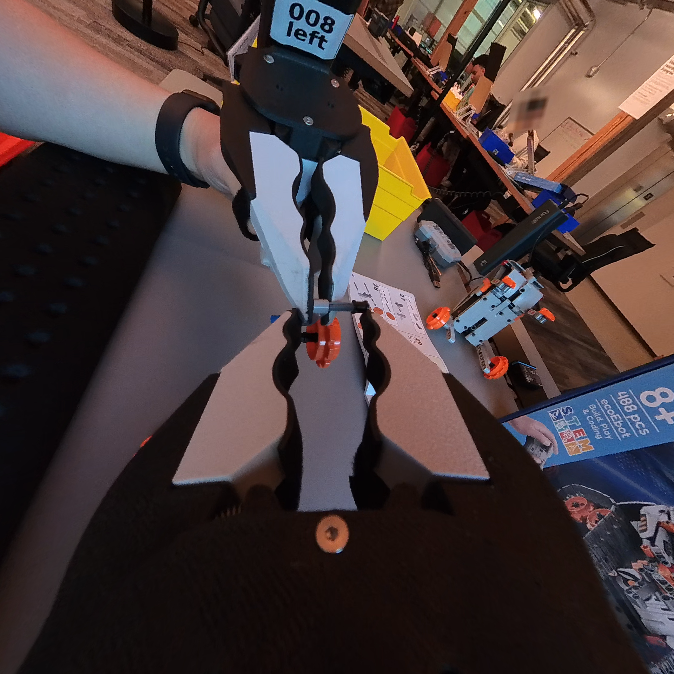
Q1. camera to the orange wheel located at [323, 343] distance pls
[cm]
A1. 14.1cm

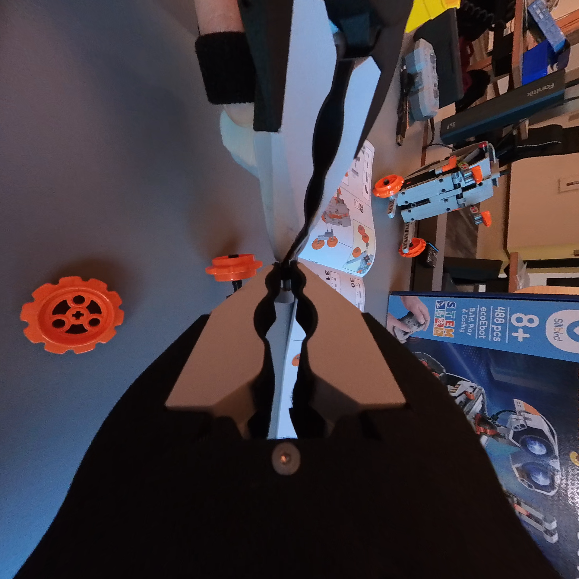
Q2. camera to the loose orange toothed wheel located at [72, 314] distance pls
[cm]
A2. 12.4cm

